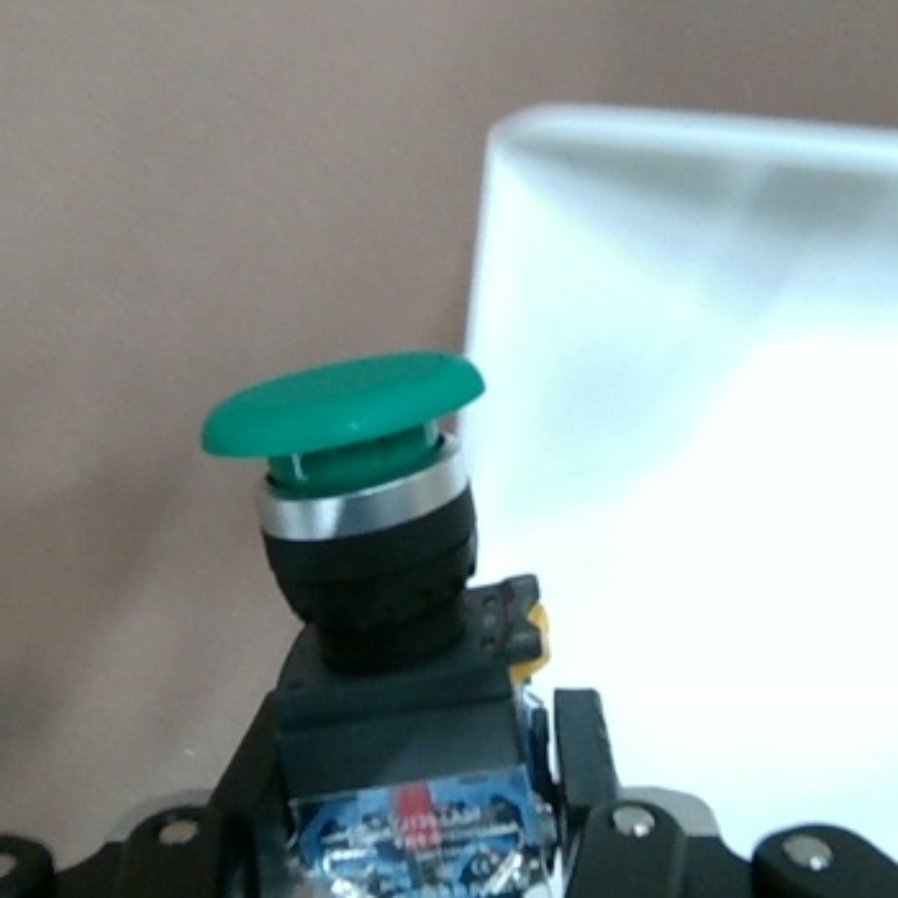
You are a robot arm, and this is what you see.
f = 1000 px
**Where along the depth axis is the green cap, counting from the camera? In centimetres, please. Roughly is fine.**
13 cm

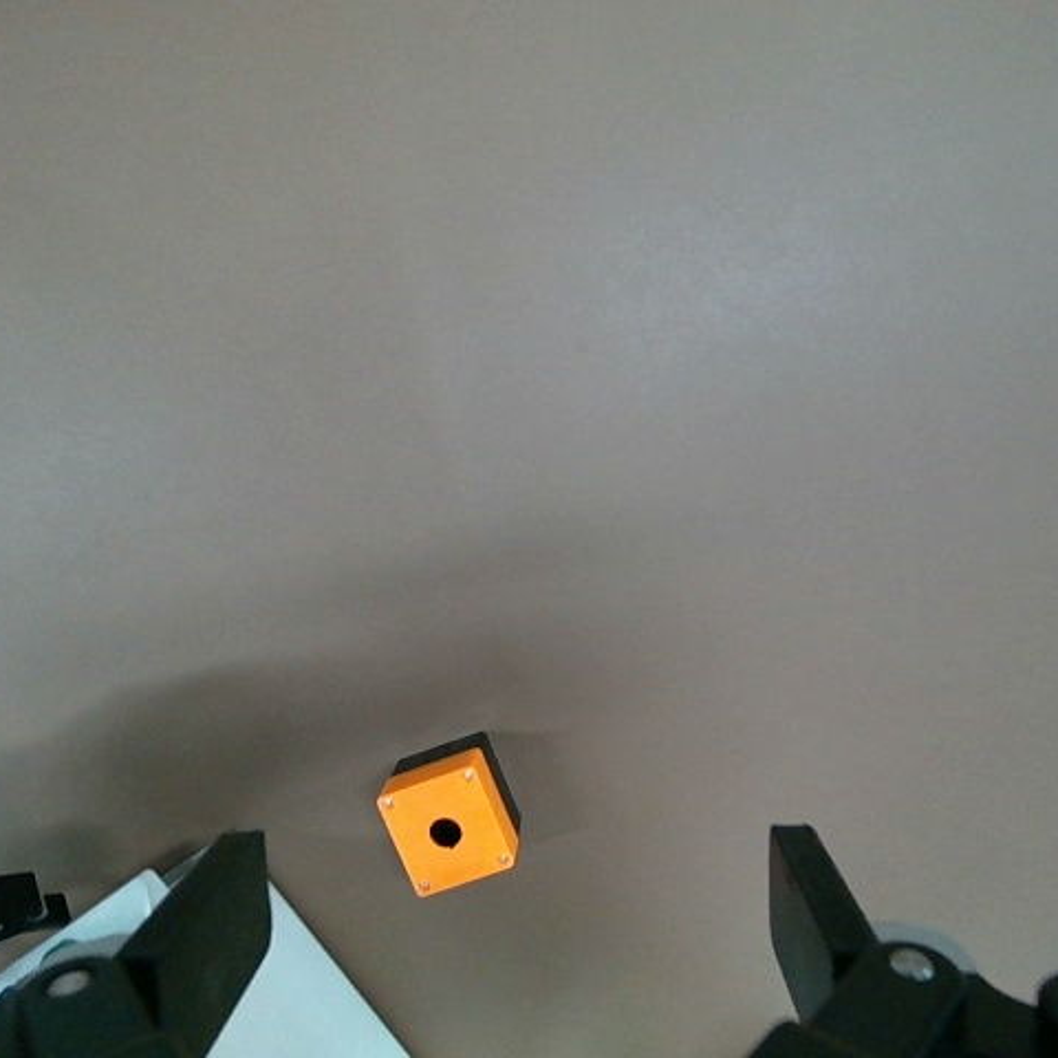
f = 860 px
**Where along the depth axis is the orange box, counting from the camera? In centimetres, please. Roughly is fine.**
57 cm

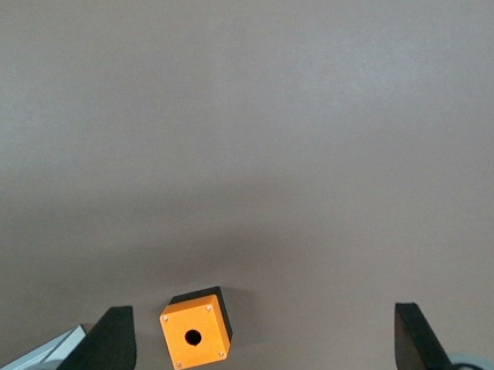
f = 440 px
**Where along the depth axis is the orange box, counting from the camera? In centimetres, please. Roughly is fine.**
57 cm

